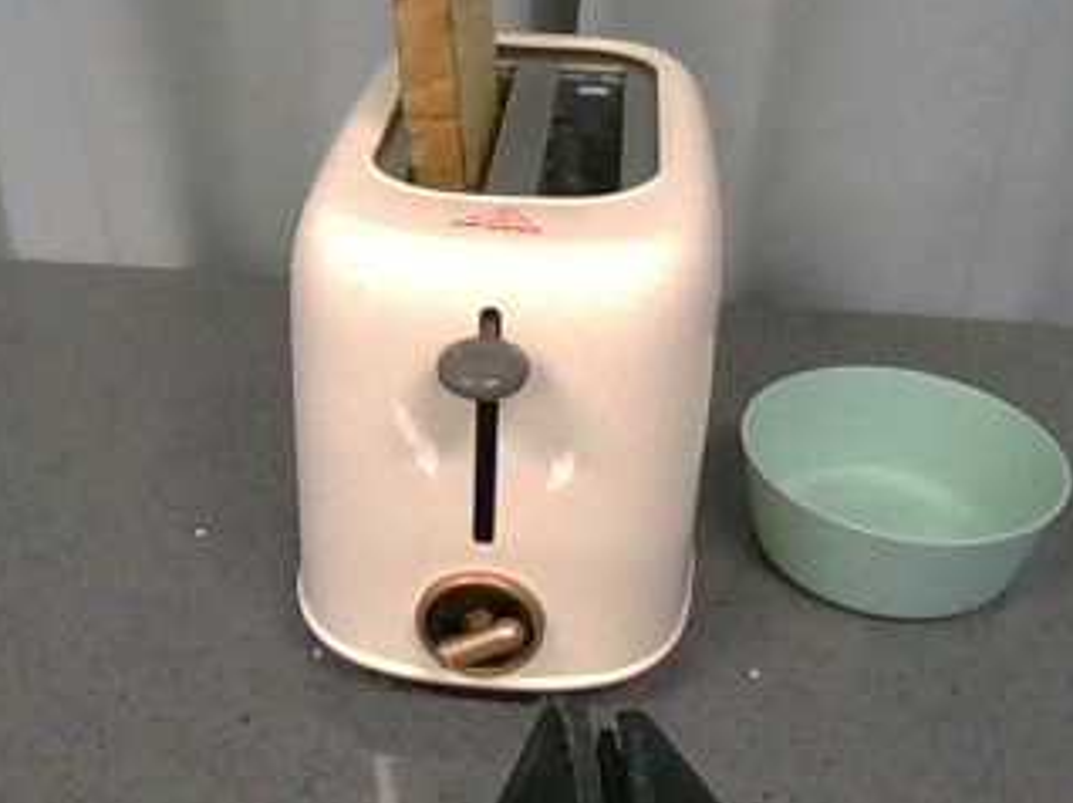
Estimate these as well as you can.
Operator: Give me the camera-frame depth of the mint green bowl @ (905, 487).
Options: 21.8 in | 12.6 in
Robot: 21.8 in
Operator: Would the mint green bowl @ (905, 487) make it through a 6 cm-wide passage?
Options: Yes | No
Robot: No
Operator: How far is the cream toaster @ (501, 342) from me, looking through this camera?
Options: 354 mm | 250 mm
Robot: 354 mm
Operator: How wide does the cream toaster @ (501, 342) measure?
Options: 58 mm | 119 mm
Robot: 119 mm
